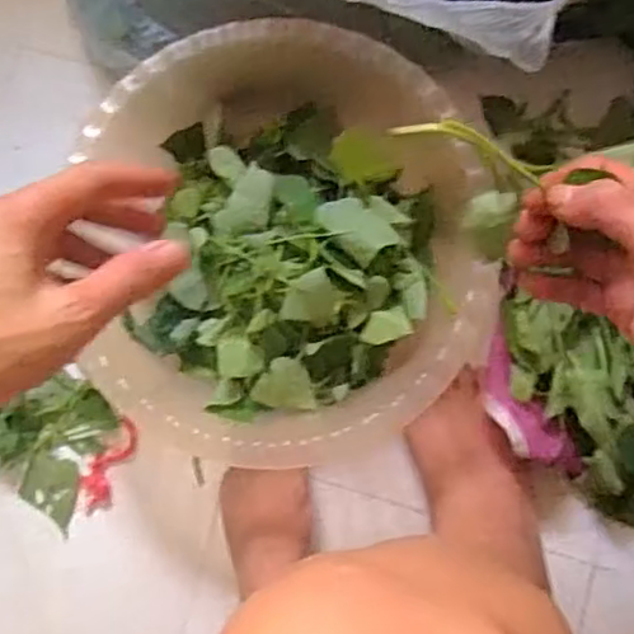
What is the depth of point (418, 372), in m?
0.568
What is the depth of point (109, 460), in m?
0.661
